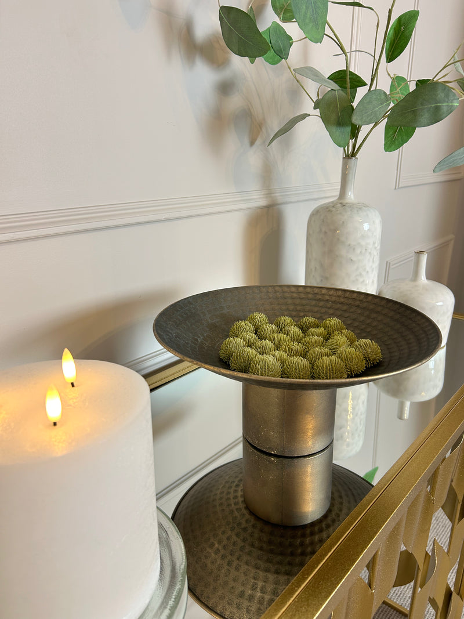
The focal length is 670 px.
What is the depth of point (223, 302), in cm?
74.4
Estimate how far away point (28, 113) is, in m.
0.631
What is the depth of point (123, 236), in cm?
74.2
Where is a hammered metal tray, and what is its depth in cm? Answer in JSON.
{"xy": [322, 303], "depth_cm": 75.6}
